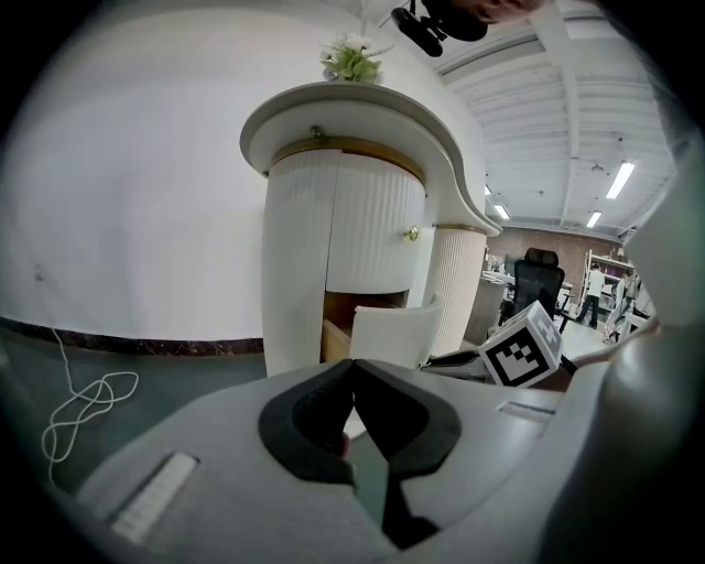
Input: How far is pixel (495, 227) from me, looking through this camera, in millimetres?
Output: 624 millimetres
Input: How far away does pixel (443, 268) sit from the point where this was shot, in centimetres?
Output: 79.5 centimetres
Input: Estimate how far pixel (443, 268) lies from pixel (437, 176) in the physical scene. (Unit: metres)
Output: 0.591 metres
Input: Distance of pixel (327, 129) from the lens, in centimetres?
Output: 20.0 centimetres
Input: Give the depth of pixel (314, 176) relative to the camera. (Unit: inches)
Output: 9.2 inches
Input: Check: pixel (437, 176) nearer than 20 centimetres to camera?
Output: no
